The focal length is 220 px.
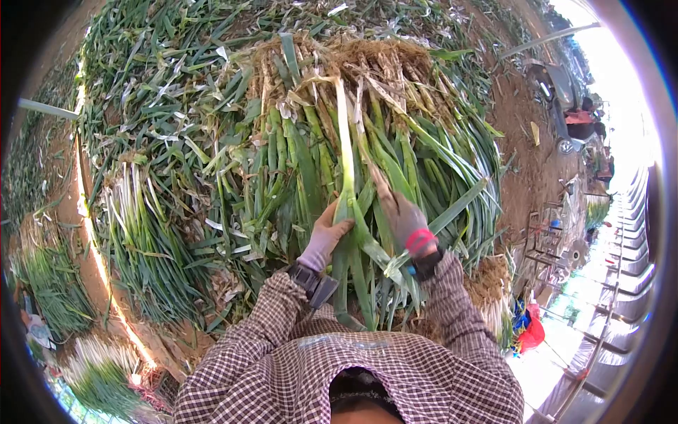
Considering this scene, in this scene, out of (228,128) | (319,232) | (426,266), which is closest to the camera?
(426,266)

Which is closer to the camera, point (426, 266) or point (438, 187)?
point (426, 266)

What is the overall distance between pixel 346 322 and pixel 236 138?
31.19 inches

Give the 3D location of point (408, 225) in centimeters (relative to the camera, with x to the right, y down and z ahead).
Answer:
(15.7, 2.4, 42.3)

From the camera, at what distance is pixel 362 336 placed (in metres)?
0.321

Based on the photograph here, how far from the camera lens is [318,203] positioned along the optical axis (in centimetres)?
60.2

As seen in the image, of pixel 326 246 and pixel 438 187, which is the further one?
pixel 438 187

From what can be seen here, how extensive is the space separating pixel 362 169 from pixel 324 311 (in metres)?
0.402

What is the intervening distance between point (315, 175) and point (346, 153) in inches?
5.26

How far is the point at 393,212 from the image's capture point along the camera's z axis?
433mm

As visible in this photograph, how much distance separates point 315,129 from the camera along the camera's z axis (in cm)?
58.7

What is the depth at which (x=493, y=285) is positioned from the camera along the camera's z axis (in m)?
1.202

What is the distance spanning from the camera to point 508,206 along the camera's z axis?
1.517m

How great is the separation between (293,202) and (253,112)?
1.281 ft

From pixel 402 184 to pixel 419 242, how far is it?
196 millimetres

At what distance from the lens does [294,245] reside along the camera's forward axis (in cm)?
66.4

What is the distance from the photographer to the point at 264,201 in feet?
2.089

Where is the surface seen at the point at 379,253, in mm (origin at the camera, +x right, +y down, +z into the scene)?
(105, 88, 470)

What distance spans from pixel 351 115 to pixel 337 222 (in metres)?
0.336

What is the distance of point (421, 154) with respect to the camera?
0.614m

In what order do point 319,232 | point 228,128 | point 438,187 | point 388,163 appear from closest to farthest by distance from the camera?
point 319,232, point 388,163, point 438,187, point 228,128

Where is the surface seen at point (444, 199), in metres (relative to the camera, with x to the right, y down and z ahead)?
(0.368, -0.048, 0.641)
